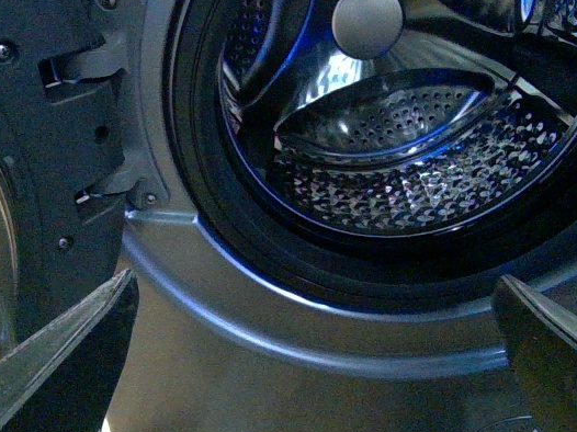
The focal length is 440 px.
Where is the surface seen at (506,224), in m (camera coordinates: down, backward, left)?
(0.008, -0.440, -0.215)

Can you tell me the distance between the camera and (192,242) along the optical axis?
378mm

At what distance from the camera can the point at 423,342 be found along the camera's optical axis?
445mm

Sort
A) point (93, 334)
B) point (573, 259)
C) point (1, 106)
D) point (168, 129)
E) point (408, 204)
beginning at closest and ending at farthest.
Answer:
point (93, 334)
point (1, 106)
point (168, 129)
point (573, 259)
point (408, 204)

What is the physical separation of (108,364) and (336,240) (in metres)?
0.38

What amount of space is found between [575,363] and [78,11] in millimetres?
268

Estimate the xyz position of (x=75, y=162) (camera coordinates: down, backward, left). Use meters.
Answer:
(-0.033, -0.262, 0.131)

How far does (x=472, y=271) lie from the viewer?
43.7 centimetres

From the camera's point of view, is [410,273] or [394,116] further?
[394,116]

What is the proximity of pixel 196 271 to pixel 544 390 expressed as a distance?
1.112 ft

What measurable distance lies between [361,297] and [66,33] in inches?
13.12

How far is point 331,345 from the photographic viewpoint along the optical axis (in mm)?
452

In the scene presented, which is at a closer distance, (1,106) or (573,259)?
(1,106)

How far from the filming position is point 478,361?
44.4cm

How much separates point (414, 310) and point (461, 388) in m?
0.10

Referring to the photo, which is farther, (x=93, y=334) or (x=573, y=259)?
(x=573, y=259)

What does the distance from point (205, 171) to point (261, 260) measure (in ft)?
0.34

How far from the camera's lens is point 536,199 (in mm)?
422

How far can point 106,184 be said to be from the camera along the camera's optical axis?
1.006 ft

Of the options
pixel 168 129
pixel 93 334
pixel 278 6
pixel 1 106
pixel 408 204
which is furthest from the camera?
pixel 278 6

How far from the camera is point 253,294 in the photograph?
1.353 ft

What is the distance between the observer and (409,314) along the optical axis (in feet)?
1.44

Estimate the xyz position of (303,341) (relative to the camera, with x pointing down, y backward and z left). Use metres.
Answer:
(0.128, -0.449, -0.015)
